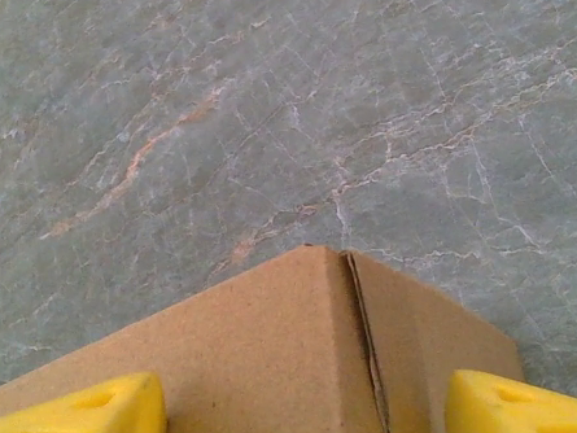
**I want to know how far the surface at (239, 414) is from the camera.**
8.9 centimetres

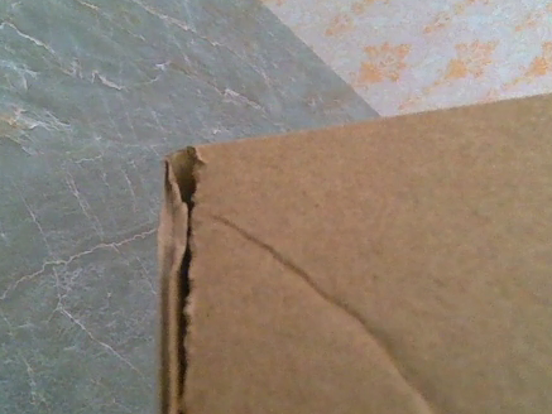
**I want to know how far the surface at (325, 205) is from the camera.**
7.7 centimetres

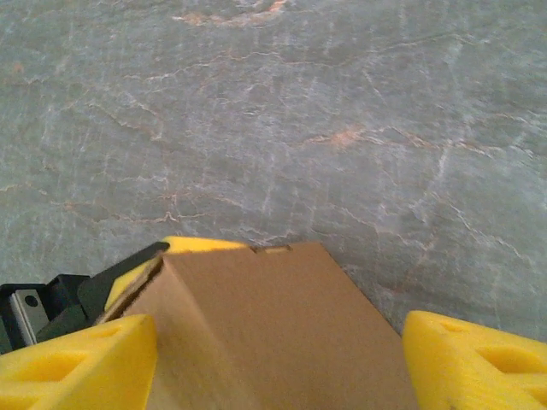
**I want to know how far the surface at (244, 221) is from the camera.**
24.4 centimetres

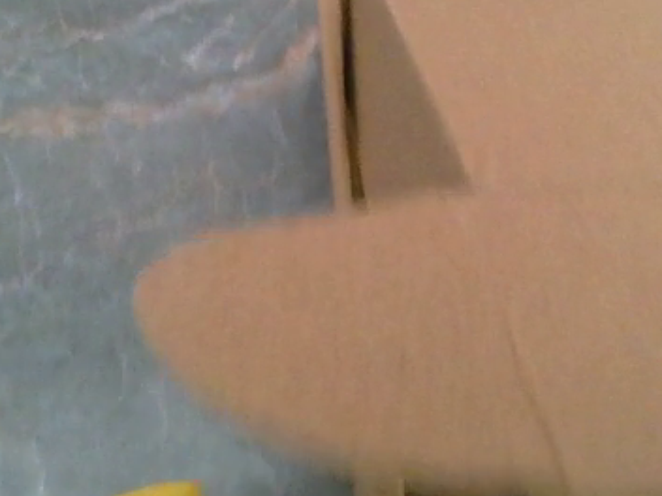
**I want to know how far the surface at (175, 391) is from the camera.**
17.7 centimetres

